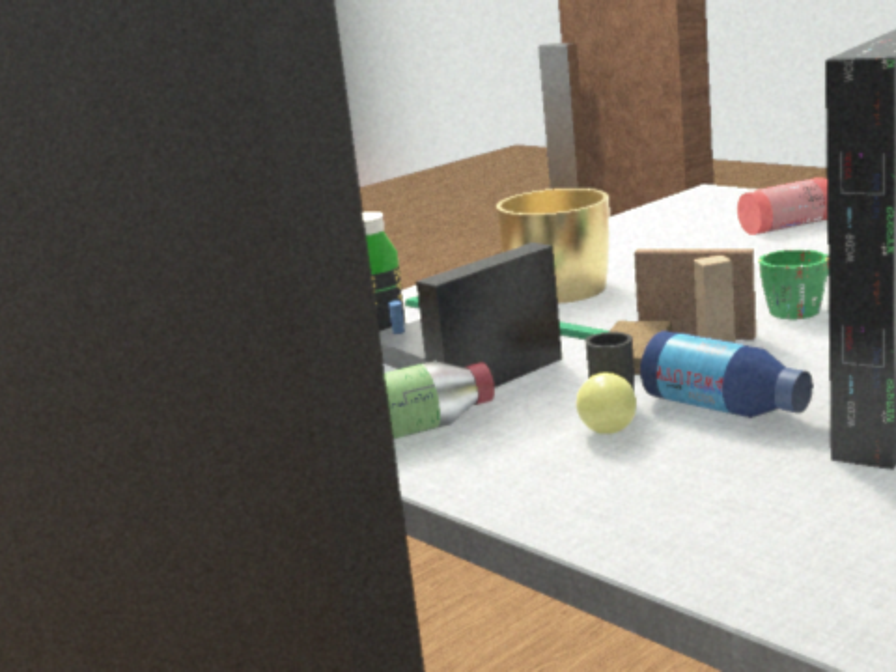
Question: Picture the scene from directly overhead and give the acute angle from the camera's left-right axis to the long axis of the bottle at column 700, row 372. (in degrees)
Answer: 45

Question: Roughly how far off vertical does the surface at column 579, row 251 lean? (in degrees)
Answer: 4

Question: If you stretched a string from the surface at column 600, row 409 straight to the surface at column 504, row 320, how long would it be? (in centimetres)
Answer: 15

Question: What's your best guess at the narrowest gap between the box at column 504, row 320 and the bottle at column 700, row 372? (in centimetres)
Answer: 12

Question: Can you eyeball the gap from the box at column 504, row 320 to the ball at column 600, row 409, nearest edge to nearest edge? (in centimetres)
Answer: 11

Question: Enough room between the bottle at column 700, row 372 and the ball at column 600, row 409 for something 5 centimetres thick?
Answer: no

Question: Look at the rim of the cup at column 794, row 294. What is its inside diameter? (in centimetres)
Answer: 5

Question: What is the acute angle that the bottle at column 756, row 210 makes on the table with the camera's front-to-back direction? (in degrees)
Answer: 72

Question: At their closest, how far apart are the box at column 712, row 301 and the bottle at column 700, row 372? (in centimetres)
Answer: 7

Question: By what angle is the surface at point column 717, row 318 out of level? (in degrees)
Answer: 90

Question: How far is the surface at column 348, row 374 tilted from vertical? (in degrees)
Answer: 0

